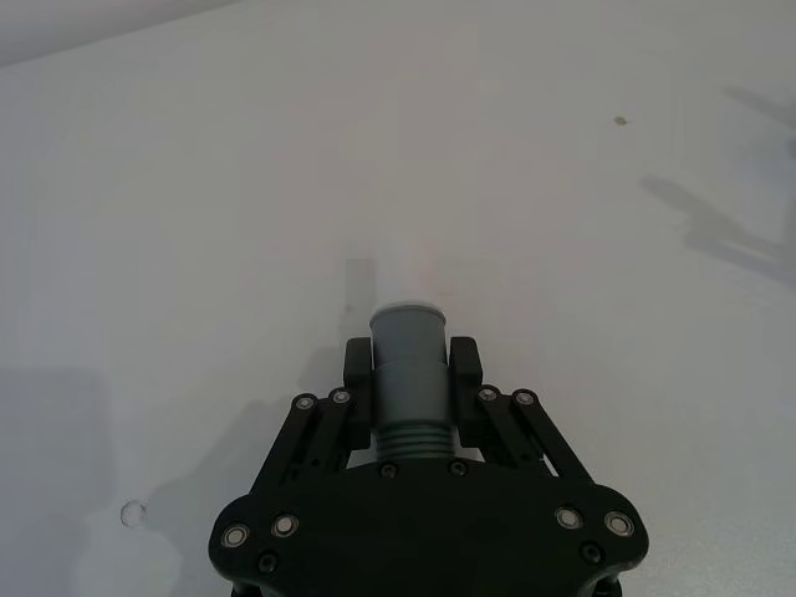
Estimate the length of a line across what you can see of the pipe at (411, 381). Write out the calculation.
True span ≈ 2.3 cm
Edge pixels: (376, 384), (448, 378)
Span in pixels = √((448 - 376)² + (384 - 378)²) = 72 px
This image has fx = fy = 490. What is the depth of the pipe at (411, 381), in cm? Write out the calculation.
Depth = focal length × true span / span in pixels = 490 × 2.3 / 72 = 15.7 cm
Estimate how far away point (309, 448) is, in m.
0.136
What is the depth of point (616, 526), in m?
0.100
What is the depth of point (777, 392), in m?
0.189
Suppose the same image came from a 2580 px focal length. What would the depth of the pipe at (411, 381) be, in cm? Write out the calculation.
Depth = focal length × true span / span in pixels = 2580 × 2.3 / 72 = 82.4 cm
